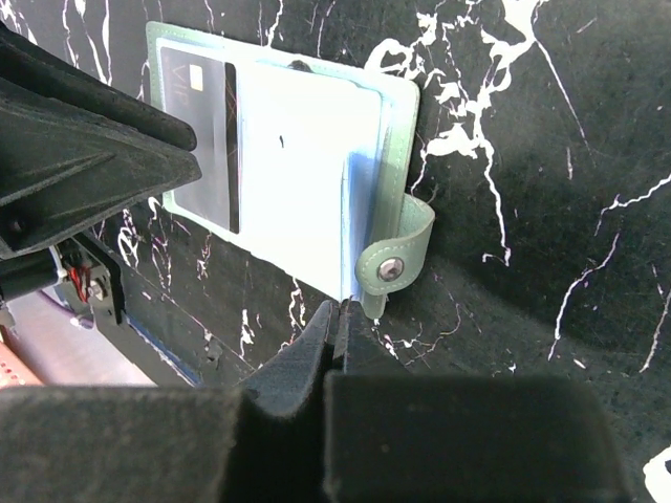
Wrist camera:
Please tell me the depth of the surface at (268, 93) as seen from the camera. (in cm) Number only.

19.1

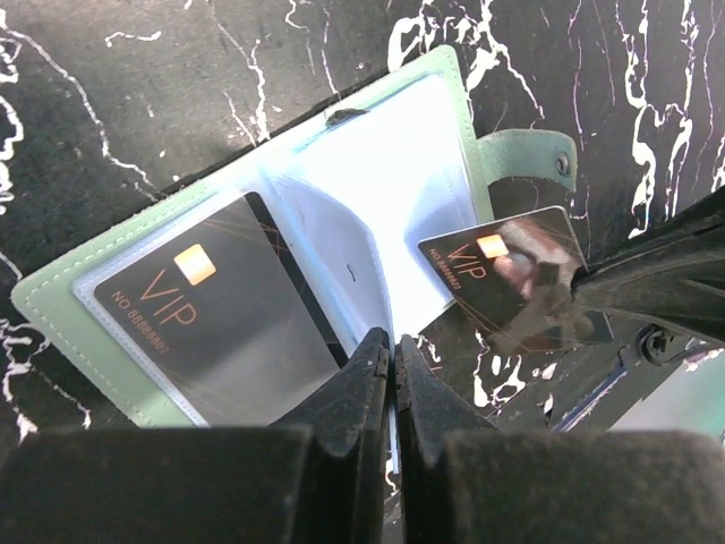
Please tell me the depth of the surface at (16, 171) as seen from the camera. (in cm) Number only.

12.6

